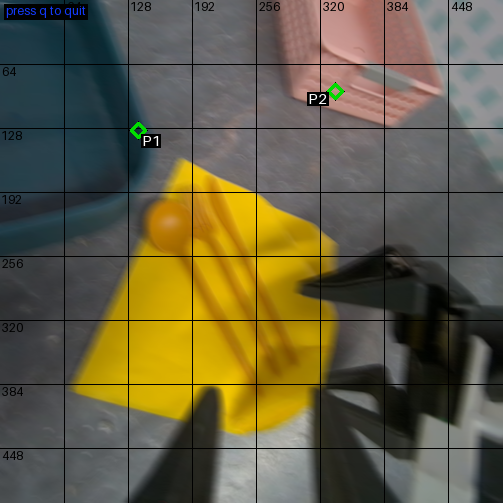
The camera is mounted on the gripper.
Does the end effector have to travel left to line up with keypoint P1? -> Yes
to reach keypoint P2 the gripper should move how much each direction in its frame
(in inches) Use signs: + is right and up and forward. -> 3.9, 3.5, 13.9
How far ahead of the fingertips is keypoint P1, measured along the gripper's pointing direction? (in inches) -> 6.6
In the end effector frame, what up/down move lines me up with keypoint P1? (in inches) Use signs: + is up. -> 2.5
